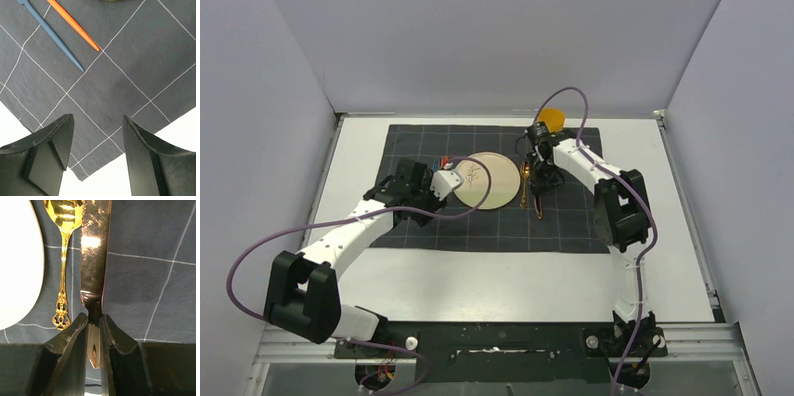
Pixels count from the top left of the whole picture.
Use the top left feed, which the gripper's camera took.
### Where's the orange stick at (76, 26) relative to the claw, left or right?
Left.

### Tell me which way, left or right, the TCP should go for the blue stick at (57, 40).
Left.

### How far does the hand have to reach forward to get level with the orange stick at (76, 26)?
131 mm.

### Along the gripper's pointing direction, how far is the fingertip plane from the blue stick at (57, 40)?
129 mm.

